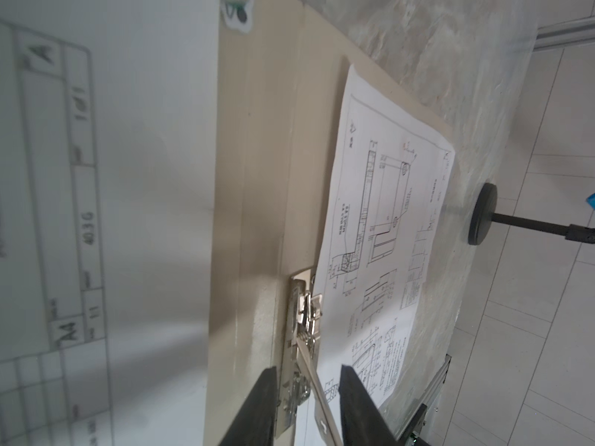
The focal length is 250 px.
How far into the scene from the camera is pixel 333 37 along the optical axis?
114 millimetres

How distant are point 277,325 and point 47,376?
0.08 m

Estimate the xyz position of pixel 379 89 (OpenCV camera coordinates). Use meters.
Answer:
(0.049, -0.073, 0.147)

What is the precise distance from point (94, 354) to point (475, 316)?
77.6 cm

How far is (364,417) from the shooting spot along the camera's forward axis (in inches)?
2.50

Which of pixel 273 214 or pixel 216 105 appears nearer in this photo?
pixel 216 105

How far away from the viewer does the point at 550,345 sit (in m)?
0.52

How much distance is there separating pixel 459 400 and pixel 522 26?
78.9cm

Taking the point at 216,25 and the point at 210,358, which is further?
the point at 210,358

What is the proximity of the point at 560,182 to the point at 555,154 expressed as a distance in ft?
0.19

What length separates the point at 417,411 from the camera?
47.2 cm

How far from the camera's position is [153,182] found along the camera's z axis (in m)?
0.08

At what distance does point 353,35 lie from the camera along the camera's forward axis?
123 millimetres

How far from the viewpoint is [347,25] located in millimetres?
119

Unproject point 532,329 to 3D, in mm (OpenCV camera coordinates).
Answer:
(549, 233, 535)

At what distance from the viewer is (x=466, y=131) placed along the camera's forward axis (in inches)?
11.66

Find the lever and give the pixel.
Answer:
(319,385)

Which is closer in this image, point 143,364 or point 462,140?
point 143,364

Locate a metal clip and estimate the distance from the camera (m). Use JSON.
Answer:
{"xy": [304, 320], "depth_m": 0.135}
